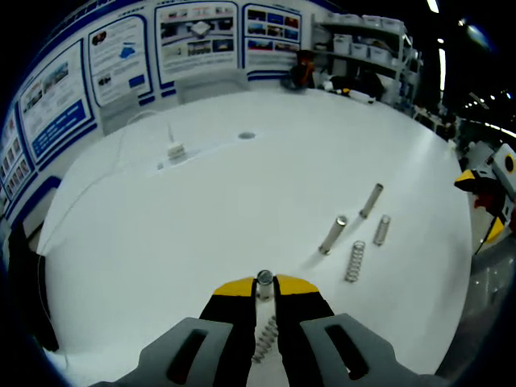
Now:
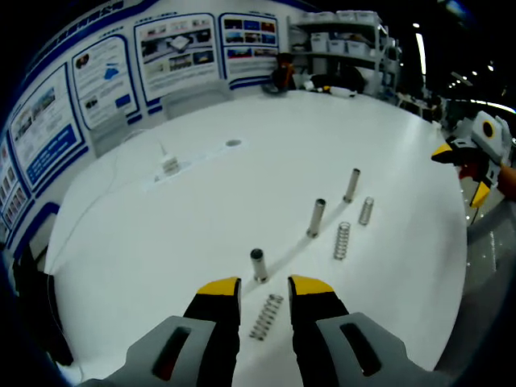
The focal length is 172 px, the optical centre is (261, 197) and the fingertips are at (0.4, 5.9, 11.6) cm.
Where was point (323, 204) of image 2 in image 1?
[344, 222]
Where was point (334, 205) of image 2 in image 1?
[350, 220]
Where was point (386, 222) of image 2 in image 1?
[400, 243]
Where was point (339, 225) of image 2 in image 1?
[354, 244]
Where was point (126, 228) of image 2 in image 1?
[124, 216]
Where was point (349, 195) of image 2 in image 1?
[366, 211]
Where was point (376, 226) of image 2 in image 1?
[390, 247]
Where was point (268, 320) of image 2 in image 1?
[272, 337]
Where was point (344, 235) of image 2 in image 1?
[358, 256]
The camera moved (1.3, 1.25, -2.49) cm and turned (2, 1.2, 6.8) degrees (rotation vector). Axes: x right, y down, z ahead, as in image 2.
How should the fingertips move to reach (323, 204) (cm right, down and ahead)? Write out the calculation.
Match in image 1: (344, 222)
Lens distortion: too large to triangulate
Depth ≈ 17.3 cm
Right of the camera ≈ 6.6 cm
Down from the camera ≈ 0.7 cm
Offset = (right, down, depth) - fingertips = (6.6, 0.7, 17.3) - (0.4, 5.9, 11.6) = (6.2, -5.2, 5.7) cm
Between the fingers? no
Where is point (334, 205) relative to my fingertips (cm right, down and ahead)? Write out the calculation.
Match in image 1: (350, 220)
Lens distortion: too large to triangulate
Depth ≈ 24.6 cm
Right of the camera ≈ 11.3 cm
Down from the camera ≈ 1.1 cm
Offset = (right, down, depth) - fingertips = (11.3, 1.1, 24.6) - (0.4, 5.9, 11.6) = (10.9, -4.8, 13.0) cm
Between the fingers? no
